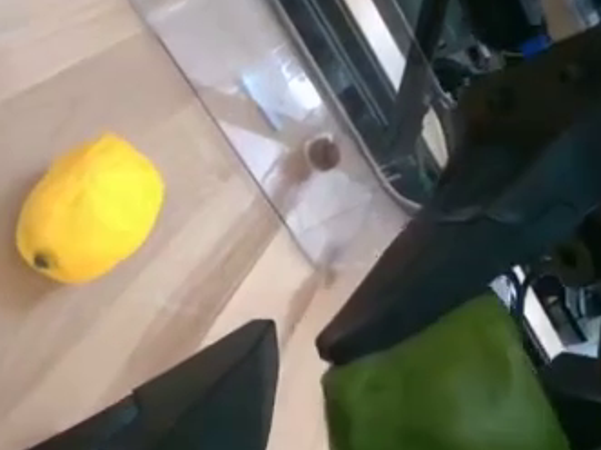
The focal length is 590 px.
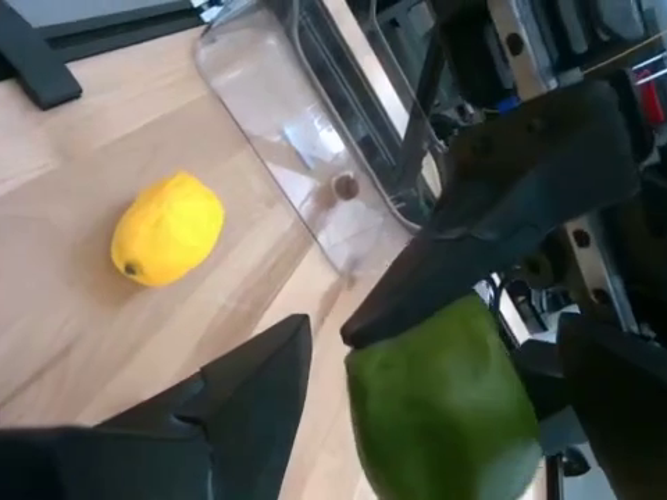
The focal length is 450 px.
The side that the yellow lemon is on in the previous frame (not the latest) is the left.
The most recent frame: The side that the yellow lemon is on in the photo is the left.
